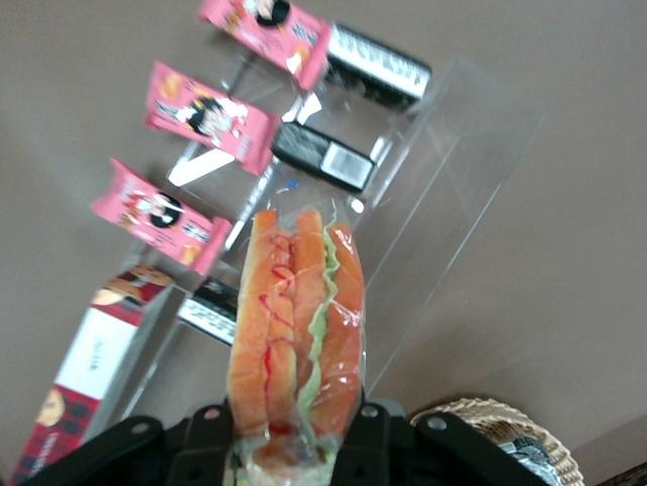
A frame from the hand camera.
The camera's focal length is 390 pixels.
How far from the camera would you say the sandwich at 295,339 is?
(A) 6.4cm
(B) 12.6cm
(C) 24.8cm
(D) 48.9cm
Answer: (B) 12.6cm
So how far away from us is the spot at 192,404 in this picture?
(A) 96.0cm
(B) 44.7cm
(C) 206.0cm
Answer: (B) 44.7cm
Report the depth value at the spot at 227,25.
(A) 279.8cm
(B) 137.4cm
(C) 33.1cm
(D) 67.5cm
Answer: (C) 33.1cm
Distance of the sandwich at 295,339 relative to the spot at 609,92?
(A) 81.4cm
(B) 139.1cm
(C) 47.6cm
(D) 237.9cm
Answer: (C) 47.6cm
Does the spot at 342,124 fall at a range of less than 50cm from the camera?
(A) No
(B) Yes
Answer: (B) Yes
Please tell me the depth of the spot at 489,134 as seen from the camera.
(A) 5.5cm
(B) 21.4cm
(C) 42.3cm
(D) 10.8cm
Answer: (C) 42.3cm
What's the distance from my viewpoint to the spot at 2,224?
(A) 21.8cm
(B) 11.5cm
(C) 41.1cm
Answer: (C) 41.1cm
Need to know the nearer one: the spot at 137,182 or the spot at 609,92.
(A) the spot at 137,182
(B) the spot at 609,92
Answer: (A) the spot at 137,182
